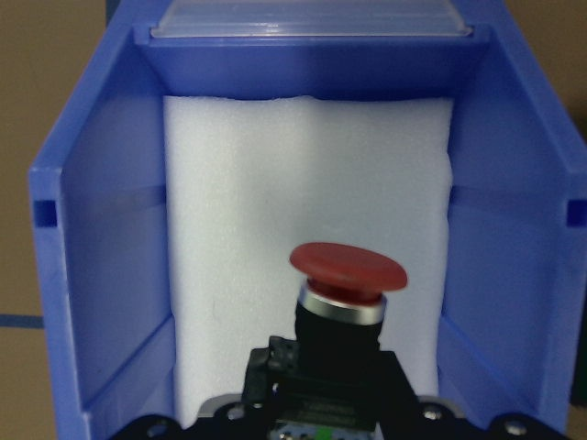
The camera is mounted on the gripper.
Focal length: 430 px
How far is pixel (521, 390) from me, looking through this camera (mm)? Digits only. 177
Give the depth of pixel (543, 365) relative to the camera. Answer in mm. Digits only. 162
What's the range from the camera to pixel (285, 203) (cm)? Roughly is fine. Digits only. 26
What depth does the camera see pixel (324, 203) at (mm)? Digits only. 260
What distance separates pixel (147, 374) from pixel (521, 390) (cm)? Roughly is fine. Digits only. 18
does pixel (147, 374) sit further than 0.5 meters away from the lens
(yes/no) no
